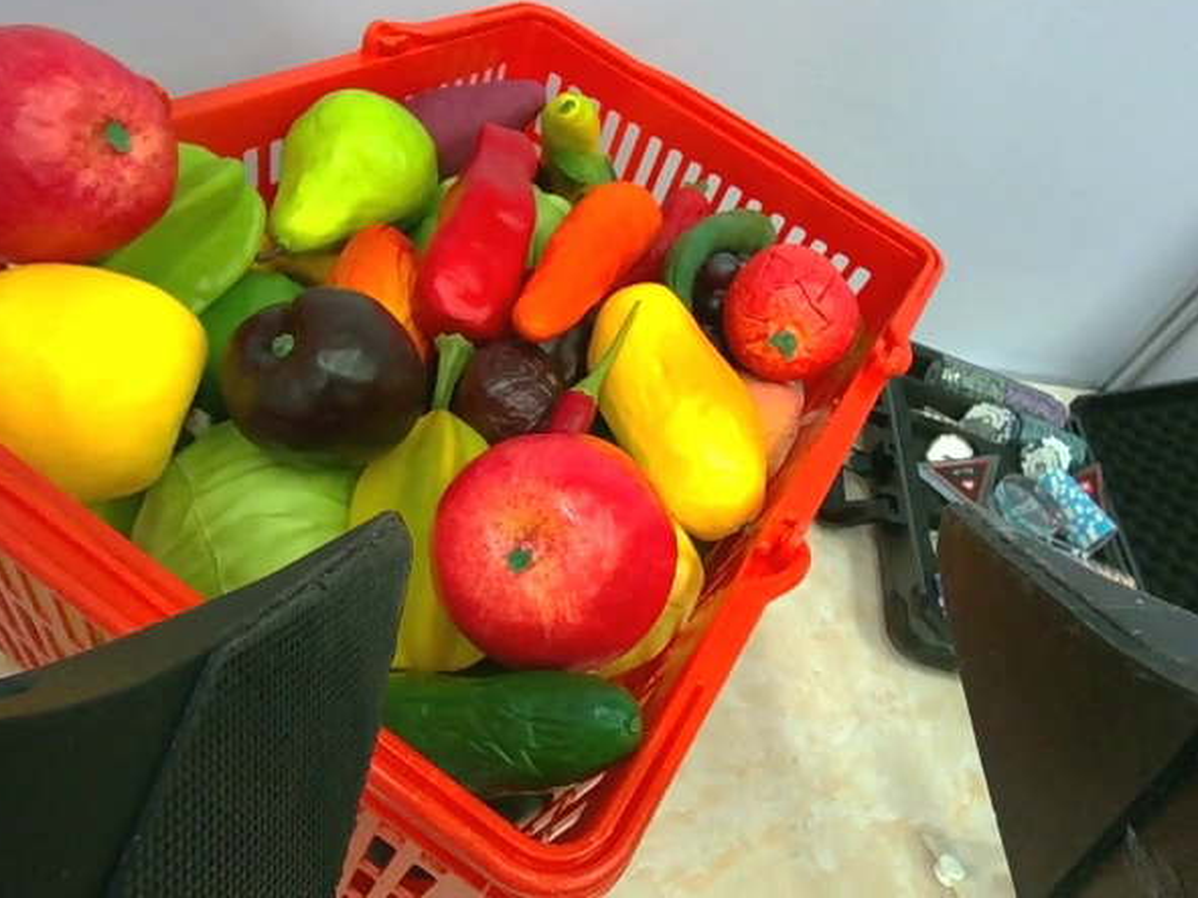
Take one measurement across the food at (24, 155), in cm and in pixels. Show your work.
True size ≈ 7.1 cm
Endpoints: (24, 25), (24, 262)
Apparent size = 262 − 25 = 237 px
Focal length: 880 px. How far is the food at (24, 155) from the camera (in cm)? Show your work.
Distance from the camera = focal length × true size / apparent size = 880 × 7.1 / 237 = 26.4 cm
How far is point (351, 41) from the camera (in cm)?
58.4
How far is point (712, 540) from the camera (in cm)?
35.7
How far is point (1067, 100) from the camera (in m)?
0.752
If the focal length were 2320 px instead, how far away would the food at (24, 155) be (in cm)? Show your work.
Distance from the camera = focal length × true size / apparent size = 2320 × 7.1 / 237 = 69.5 cm
